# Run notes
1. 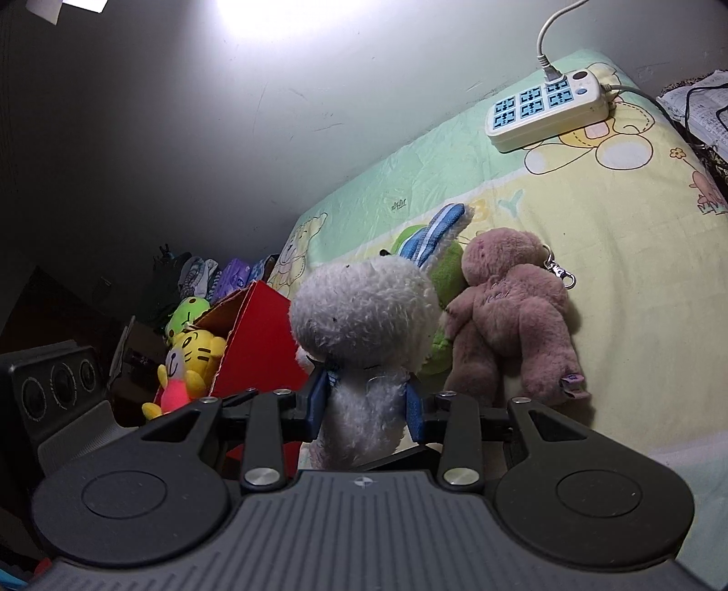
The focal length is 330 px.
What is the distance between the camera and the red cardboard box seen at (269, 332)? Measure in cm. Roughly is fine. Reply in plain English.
Roughly 36cm from the viewpoint.
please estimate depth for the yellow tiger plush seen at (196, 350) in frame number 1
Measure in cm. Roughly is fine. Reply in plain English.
Maybe 45cm.
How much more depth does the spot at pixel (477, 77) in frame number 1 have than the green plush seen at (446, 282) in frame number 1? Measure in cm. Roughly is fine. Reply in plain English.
Looks like 21cm.
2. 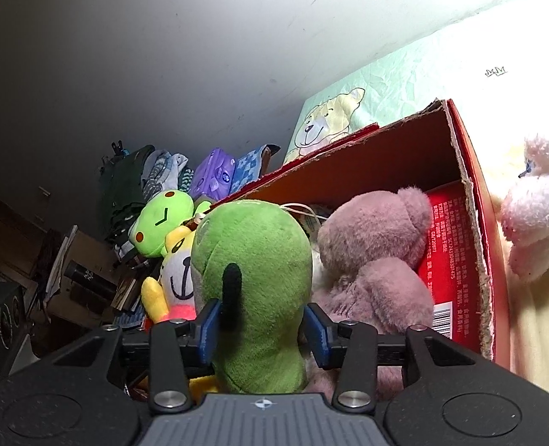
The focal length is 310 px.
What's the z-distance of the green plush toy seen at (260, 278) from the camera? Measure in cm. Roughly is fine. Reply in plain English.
The depth is 15cm.
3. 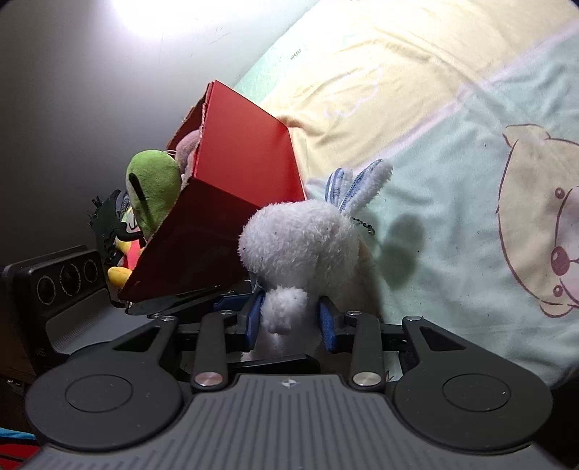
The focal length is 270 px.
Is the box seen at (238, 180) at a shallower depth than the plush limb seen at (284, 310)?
no
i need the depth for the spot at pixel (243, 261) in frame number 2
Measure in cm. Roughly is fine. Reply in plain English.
Around 14cm.
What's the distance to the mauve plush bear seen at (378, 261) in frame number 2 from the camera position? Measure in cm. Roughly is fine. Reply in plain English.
15cm or so.
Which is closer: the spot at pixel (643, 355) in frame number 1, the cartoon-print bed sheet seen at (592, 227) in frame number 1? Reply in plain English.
The spot at pixel (643, 355) in frame number 1, I think.
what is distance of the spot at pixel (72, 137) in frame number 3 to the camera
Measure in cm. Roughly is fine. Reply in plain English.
About 68cm.
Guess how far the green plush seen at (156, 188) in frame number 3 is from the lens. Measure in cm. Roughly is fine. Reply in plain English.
28cm from the camera.
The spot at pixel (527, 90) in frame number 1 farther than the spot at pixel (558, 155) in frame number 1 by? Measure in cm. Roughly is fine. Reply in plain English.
The gap is 5cm.
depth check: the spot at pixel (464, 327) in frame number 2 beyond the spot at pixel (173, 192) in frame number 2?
no
